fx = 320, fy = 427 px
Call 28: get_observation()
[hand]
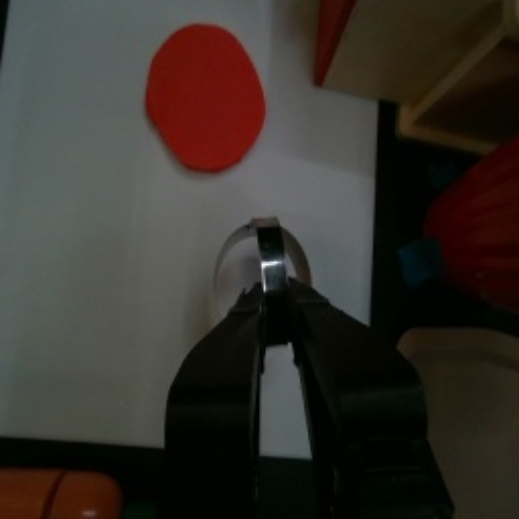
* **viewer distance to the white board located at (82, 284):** 21.7 centimetres
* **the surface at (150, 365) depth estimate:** 22.0 centimetres
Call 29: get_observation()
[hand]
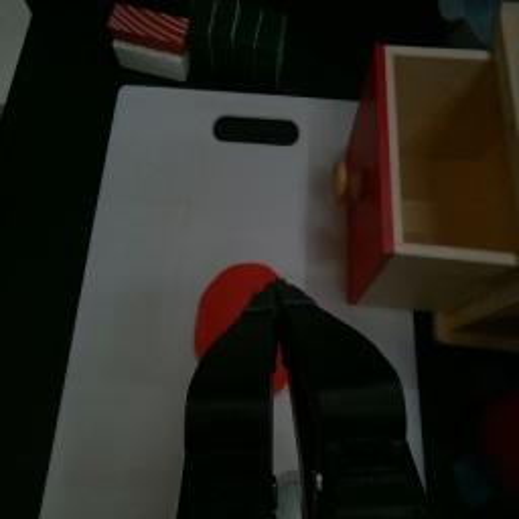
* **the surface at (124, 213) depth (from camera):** 28.9 centimetres
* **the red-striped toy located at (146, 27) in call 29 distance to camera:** 30.9 centimetres
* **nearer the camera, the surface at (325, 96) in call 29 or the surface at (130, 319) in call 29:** the surface at (130, 319) in call 29
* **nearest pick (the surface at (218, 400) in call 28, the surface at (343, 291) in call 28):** the surface at (218, 400) in call 28
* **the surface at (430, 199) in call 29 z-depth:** 28.7 centimetres
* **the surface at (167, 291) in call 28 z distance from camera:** 22.4 centimetres
